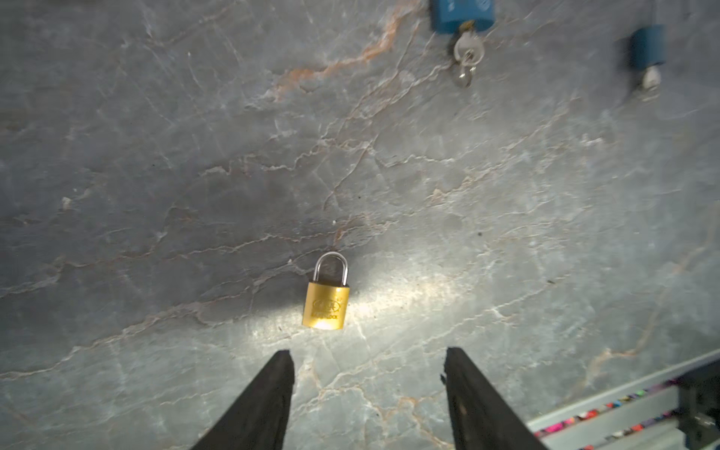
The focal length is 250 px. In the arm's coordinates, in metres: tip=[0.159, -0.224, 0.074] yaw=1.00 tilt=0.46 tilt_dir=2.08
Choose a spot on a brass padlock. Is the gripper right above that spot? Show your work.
Brass padlock: pixel (326, 300)
Spot straight below the gripper: (340, 308)
Offset right in the image ≈ -0.008 m
Offset up in the image ≈ 0.005 m
Image right, in the arm's axes = (cos(yaw), sin(yaw)) = (cos(1.00), sin(1.00)) = (0.540, 0.841)
Image up, in the arm's axes = (-sin(yaw), cos(yaw)) = (-0.841, 0.540)
Move = offset right × image right + offset up × image up = -0.008 × (0.540, 0.841) + 0.005 × (-0.841, 0.540) = (-0.009, -0.004) m
New position = tip + move = (0.159, -0.224) + (-0.009, -0.004) = (0.150, -0.228) m
Distance to move = √((-0.009)² + (-0.004)²) = 0.010 m
Lined up (within 0.02 m)? 0.010 < 0.02, so yes
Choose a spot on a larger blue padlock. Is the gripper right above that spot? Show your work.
Larger blue padlock: pixel (443, 22)
Spot straight below the gripper: (340, 308)
Offset right in the image ≈ 0.061 m
Offset up in the image ≈ 0.156 m
Image right, in the arm's axes = (cos(yaw), sin(yaw)) = (cos(1.00), sin(1.00)) = (0.540, 0.841)
Image up, in the arm's axes = (-sin(yaw), cos(yaw)) = (-0.841, 0.540)
Move = offset right × image right + offset up × image up = 0.061 × (0.540, 0.841) + 0.156 × (-0.841, 0.540) = (-0.098, 0.136) m
New position = tip + move = (0.159, -0.224) + (-0.098, 0.136) = (0.061, -0.088) m
Distance to move = √((-0.098)² + 0.136²) = 0.168 m
Lined up (within 0.02 m)? 0.168 ≥ 0.02, so no
